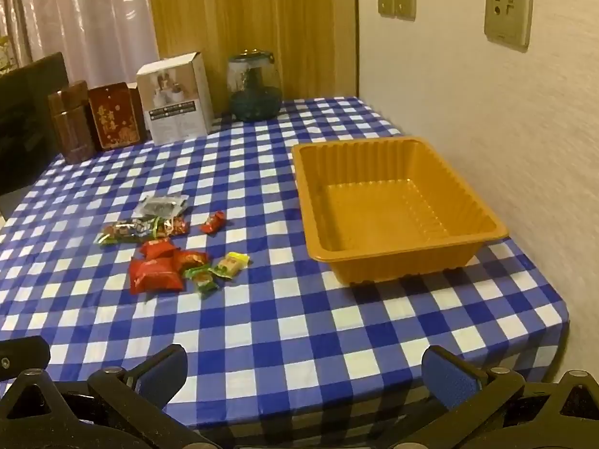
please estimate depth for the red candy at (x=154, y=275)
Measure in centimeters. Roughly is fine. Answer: It's roughly 39cm from the lens.
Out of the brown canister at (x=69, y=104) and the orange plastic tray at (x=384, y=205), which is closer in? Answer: I'd say the orange plastic tray.
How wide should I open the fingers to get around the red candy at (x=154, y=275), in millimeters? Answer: 37mm or so.
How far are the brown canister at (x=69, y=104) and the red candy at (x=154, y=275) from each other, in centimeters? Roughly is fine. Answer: Just about 61cm.
